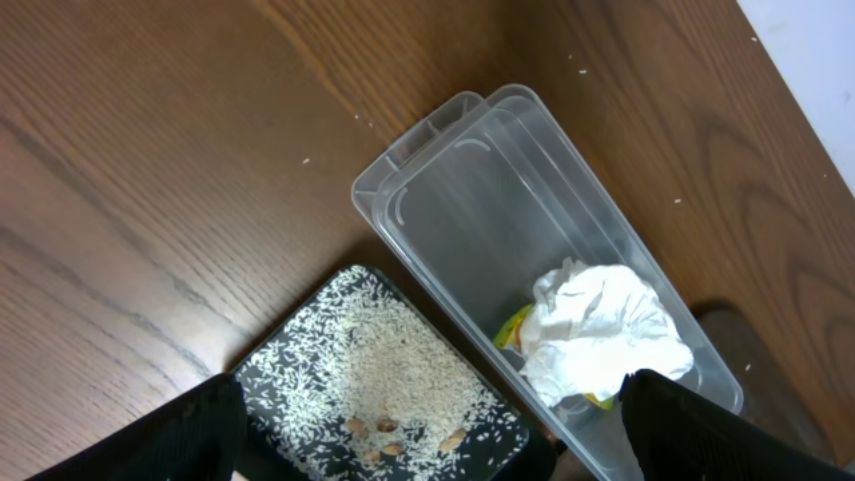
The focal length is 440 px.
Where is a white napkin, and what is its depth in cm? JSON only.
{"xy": [597, 332], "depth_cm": 34.9}
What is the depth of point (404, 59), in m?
0.360
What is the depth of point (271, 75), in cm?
33.9
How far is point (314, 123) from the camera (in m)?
0.351
